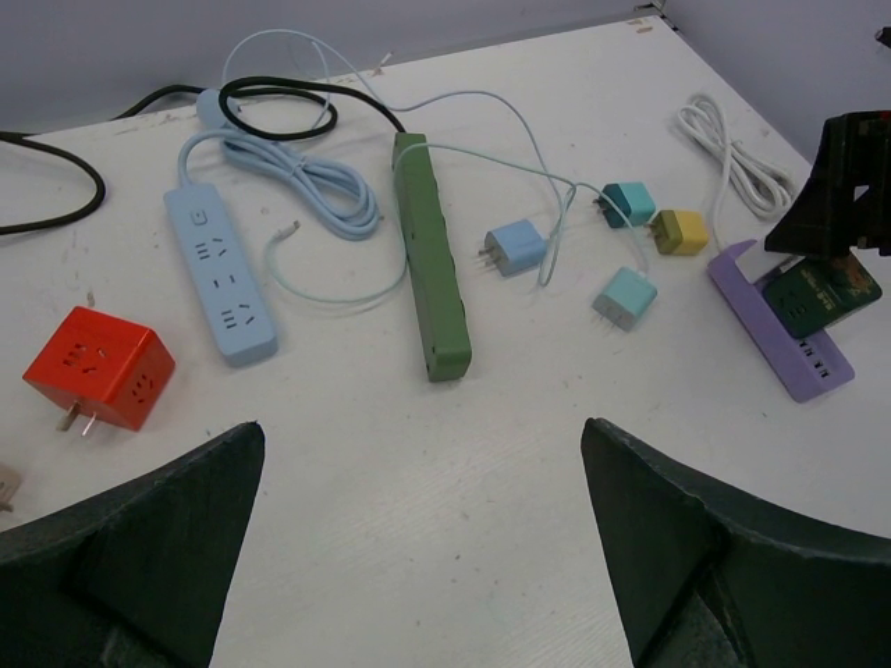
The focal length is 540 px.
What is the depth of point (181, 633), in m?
0.10
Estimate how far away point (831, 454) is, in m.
0.47
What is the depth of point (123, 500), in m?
0.09
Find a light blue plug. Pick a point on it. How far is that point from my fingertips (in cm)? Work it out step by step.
Where the fingertips would meet: pixel (424, 428), depth: about 14.8 cm
Light blue plug: pixel (629, 292), depth: about 48.9 cm
Ahead = object depth - fingertip depth = 48.9 - 14.8 = 34.1 cm
Right of the fingertips: about 16.6 cm
Down from the fingertips: about -6.6 cm
Distance = sqrt(ahead^2 + right^2 + down^2) = sqrt(34.1^2 + 16.6^2 + (-6.6)^2) = 38.5 cm
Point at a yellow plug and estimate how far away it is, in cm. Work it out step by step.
Location: (678, 230)
Edge pixels: (652, 233), (707, 233)
Apparent size = 707 - 652 = 55 px
True size: about 5.3 cm
Distance from the camera = focal length * true size / apparent size = 540 * 5.3 / 55 = 52.0 cm
